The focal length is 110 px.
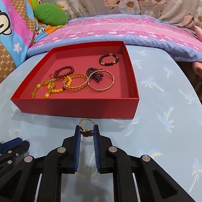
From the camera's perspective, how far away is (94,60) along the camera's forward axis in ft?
1.01

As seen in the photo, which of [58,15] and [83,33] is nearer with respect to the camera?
[83,33]

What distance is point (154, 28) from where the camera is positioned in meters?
0.50

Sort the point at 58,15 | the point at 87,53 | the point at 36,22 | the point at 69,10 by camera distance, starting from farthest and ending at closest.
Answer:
1. the point at 69,10
2. the point at 58,15
3. the point at 36,22
4. the point at 87,53

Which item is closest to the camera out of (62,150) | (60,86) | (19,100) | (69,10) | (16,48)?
(62,150)

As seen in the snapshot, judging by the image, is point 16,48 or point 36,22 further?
point 36,22

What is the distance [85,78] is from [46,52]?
0.35 metres

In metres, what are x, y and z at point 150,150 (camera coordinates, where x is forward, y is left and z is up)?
(0.137, -0.074, -0.071)

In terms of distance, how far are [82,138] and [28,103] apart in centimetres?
11.6

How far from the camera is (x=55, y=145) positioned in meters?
0.15

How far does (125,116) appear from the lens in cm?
16.9

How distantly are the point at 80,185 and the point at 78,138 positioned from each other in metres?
0.08

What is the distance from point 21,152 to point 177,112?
0.28m

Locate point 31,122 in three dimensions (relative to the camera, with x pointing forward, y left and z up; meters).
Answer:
(0.185, 0.142, -0.044)

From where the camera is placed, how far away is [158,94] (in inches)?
7.97

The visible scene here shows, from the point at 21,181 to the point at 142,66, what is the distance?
0.32 meters

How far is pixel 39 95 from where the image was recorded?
231 mm

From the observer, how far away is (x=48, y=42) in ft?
1.44

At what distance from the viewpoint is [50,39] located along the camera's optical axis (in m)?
0.47

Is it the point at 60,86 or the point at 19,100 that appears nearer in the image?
the point at 19,100

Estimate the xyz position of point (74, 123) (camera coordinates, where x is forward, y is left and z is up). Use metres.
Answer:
(0.179, 0.045, -0.038)

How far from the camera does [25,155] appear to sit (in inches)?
5.42

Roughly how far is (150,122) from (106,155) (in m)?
0.12
